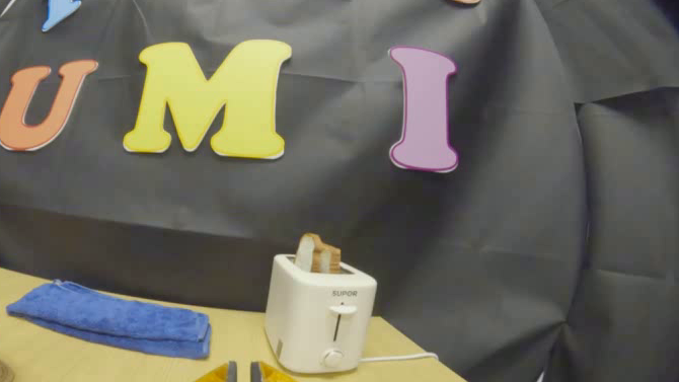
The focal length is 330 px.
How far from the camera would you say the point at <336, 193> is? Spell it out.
six hundred fifteen millimetres

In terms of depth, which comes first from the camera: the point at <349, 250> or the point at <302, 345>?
the point at <302, 345>

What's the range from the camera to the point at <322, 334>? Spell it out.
three hundred eighty-five millimetres

